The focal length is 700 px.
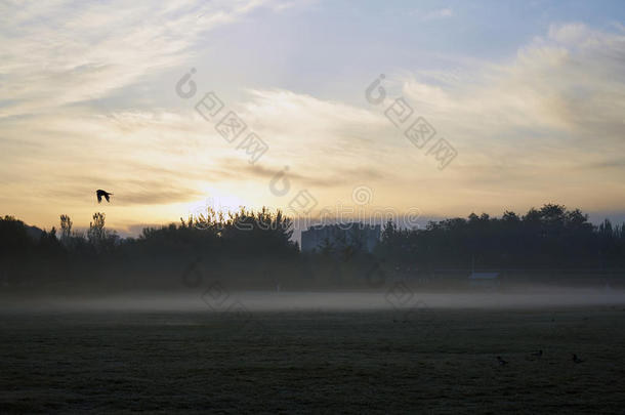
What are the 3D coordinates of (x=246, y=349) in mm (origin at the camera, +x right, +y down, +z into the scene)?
(-1931, 4161, 20500)

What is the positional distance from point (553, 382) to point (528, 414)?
3.11 meters

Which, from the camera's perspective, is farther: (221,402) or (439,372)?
(439,372)

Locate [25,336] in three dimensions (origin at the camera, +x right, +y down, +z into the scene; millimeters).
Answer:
(-10028, 4505, 24484)

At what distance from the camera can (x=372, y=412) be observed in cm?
1235

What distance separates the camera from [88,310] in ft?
150

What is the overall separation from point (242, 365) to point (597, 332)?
14.6 meters

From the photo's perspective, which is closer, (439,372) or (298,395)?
(298,395)

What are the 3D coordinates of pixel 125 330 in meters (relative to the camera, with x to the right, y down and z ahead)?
(-7.31, 4.80, 27.42)

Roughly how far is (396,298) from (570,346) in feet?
184

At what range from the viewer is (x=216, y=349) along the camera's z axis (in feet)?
67.3

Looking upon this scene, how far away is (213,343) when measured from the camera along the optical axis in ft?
73.2

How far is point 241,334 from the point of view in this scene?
25672 millimetres

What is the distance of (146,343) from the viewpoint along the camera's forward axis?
22188 mm

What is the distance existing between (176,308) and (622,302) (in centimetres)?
3925

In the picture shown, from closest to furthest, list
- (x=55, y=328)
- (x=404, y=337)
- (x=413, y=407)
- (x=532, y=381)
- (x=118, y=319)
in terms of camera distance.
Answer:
(x=413, y=407)
(x=532, y=381)
(x=404, y=337)
(x=55, y=328)
(x=118, y=319)

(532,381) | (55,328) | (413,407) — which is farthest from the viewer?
(55,328)

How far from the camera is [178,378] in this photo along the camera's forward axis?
50.4 ft

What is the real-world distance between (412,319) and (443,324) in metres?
3.82

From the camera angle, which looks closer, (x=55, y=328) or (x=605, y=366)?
(x=605, y=366)

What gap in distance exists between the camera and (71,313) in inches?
1688

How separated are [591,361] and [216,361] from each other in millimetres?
9551

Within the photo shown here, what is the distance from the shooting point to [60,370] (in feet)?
53.7
